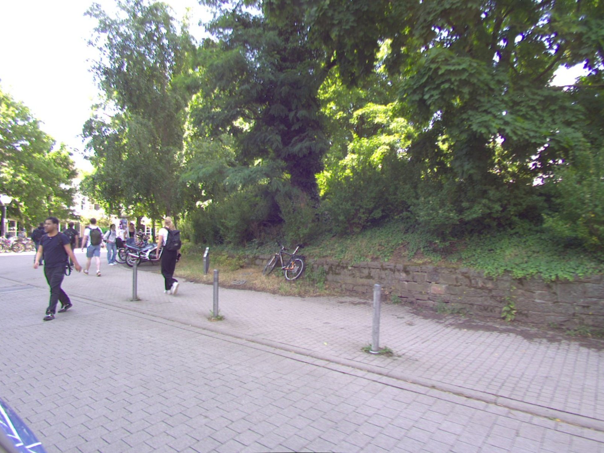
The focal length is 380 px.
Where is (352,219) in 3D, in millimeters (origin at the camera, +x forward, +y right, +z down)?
(9685, 1300, -179)

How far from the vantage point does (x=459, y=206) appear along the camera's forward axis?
270 inches

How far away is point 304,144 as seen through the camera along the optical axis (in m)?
10.3

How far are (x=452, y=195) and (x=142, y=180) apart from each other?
1238 cm

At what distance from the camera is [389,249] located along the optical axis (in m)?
8.42

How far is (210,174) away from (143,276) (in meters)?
4.67

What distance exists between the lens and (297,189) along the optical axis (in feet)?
35.5

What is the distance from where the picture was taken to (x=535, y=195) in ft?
22.0

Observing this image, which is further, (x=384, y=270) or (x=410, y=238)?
(x=410, y=238)

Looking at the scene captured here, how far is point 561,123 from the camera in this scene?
20.0 feet

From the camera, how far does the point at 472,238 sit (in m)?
7.31

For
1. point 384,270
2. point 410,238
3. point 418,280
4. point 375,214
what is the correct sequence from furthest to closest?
point 375,214
point 410,238
point 384,270
point 418,280

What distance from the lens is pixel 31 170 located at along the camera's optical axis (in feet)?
113

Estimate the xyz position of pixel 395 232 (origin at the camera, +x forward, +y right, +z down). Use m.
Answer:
(9.03, 2.23, 0.15)

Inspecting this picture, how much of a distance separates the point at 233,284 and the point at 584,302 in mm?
7445

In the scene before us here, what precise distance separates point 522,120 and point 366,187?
170 inches

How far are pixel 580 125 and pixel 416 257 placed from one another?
344 cm

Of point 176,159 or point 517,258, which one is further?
point 176,159

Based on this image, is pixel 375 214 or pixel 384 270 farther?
pixel 375 214

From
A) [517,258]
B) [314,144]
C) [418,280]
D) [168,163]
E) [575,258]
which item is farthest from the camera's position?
[168,163]

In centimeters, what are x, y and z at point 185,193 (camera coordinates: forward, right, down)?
(1656, -512, -141)

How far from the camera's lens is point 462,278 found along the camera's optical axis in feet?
21.3

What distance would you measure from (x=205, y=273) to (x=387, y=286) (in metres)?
5.86
